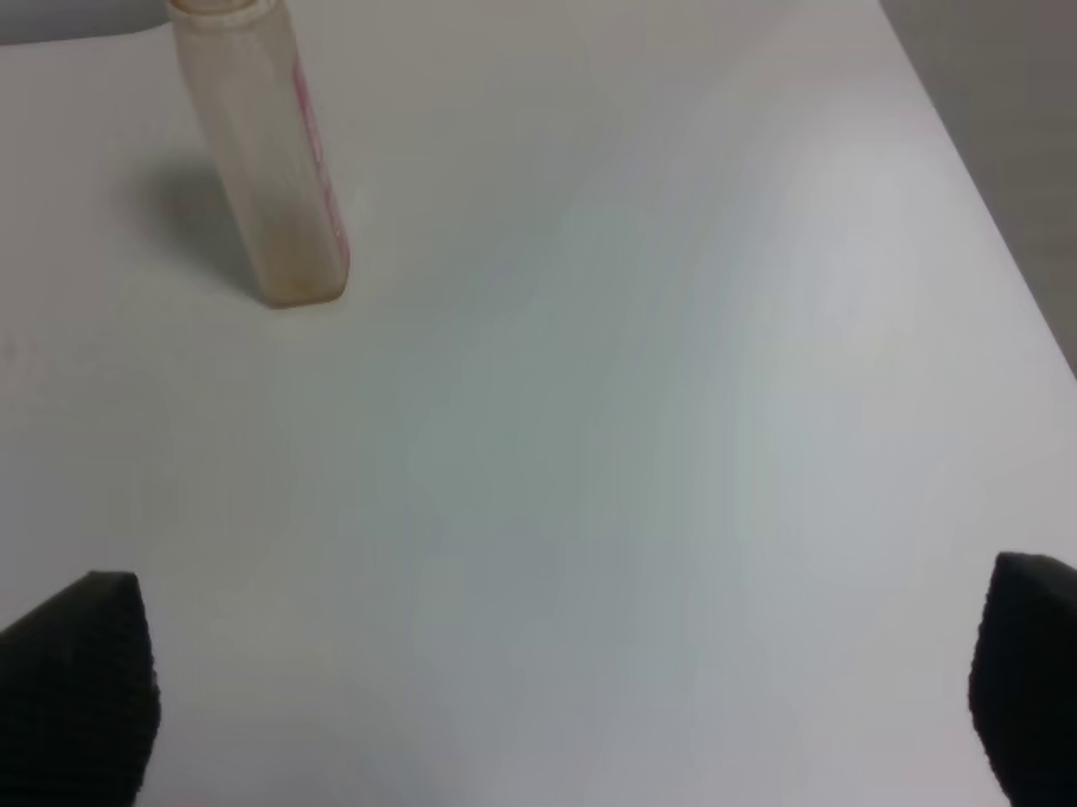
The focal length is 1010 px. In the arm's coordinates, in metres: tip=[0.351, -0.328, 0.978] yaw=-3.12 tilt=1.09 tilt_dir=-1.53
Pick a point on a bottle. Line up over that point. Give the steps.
Bottle: pixel (268, 160)
Going straight down, the gripper lands: below the image
Gap right in the image ≈ -0.111 m
Gap up in the image ≈ 0.275 m
Image right, in the arm's axes = (cos(yaw), sin(yaw)) = (cos(-3.12), sin(-3.12)) = (-1.000, -0.022)
Image up, in the arm's axes = (-sin(yaw), cos(yaw)) = (0.022, -1.000)
Move = gap right · image right + gap up · image up = -0.111 · (-1.000, -0.022) + 0.275 · (0.022, -1.000) = (0.117, -0.273) m
Target = tip + move = (0.351, -0.328) + (0.117, -0.273) = (0.468, -0.601) m
Distance to move = √(0.117² + (-0.273)²) = 0.297 m
Lined up to begin with (within 0.02 m)? 0.297 ≥ 0.02, so no
